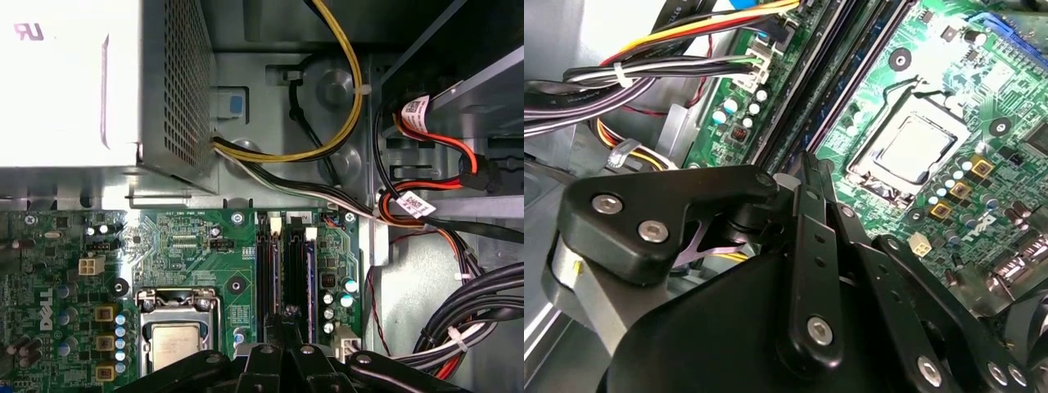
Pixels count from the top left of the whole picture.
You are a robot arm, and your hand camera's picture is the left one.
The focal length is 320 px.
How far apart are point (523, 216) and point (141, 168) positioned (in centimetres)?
11.0

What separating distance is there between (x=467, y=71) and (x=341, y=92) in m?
0.101

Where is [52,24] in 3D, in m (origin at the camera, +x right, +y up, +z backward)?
(-0.045, 0.038, -0.069)

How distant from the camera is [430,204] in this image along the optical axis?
14.5 centimetres

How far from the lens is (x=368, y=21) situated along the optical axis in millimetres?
183

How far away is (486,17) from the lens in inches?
4.75

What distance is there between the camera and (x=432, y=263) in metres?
0.231

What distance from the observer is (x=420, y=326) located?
229 mm

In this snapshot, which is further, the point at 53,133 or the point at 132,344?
the point at 132,344

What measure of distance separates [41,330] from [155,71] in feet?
0.674

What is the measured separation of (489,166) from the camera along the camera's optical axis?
14.2cm

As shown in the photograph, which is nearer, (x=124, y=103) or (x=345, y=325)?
(x=124, y=103)

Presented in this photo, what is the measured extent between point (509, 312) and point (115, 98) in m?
0.184

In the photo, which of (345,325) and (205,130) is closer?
(205,130)

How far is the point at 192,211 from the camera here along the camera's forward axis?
0.691ft

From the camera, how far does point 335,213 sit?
0.691 ft

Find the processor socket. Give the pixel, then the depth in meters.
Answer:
(176, 339), 0.202 meters

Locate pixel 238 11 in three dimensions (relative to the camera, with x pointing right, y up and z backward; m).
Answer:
(-0.013, 0.103, -0.175)
